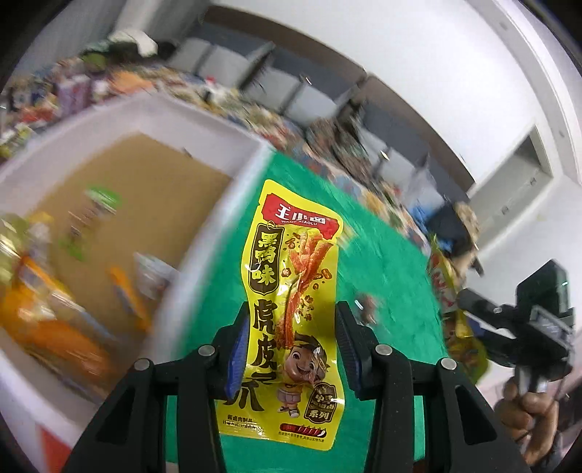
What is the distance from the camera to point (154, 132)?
1.225 ft

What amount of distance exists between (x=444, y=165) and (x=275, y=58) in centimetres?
145.2

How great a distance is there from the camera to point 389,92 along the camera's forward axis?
1.174m

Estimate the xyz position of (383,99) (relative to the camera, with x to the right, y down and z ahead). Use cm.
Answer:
(61.9, -102.8, 120.3)

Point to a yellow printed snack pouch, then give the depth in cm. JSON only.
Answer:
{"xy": [291, 291], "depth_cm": 11.9}

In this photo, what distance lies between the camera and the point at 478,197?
167.1cm

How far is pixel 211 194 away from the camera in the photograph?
15.14 inches

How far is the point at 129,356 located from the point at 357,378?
23.1 cm

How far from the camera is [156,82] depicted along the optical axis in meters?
0.744

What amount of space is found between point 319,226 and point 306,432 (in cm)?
11.7

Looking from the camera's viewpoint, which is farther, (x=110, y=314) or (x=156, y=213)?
(x=156, y=213)

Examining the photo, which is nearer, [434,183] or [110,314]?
[110,314]

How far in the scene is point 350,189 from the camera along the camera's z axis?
1.028 metres

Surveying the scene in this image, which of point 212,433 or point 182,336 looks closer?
point 212,433

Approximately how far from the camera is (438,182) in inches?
54.32

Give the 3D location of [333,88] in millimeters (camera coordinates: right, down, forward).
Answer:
(252, -1004, 1137)

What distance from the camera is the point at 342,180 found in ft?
3.366
